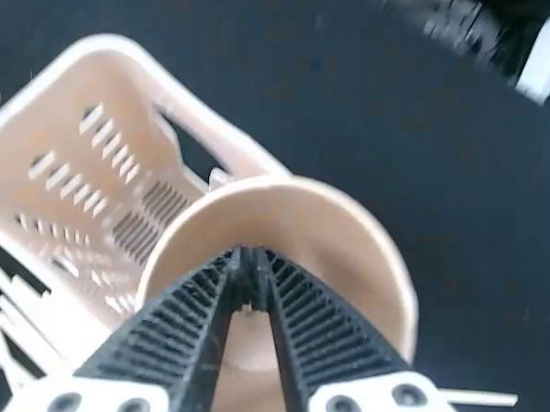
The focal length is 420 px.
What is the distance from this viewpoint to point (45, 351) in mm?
263

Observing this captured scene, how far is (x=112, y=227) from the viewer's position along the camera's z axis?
27.9 centimetres

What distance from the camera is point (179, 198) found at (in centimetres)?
29.1

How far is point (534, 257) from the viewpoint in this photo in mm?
316

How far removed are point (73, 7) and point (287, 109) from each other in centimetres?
17.4

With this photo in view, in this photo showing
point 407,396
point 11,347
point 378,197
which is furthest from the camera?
point 378,197

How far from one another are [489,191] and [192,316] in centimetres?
28.9

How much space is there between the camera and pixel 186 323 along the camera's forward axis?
3.79 inches

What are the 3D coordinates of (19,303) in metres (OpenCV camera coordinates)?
(-0.158, 0.061, 0.263)

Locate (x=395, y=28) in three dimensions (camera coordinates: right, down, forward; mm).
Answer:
(96, -142, 337)

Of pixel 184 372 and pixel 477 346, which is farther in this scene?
pixel 477 346

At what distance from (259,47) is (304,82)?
43 mm

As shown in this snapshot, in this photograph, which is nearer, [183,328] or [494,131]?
[183,328]

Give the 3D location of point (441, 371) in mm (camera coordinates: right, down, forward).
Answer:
(115, 114, 294)

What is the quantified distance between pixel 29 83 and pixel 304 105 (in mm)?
195

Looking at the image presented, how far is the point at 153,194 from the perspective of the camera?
289 mm

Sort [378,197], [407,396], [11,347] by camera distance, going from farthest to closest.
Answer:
1. [378,197]
2. [11,347]
3. [407,396]

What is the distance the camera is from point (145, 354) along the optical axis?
88 millimetres

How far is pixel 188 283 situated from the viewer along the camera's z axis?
0.362 ft

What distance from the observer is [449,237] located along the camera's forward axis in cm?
31.2

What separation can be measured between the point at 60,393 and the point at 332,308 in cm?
5.9

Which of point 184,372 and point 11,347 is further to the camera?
point 11,347

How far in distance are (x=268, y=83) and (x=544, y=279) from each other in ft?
0.828
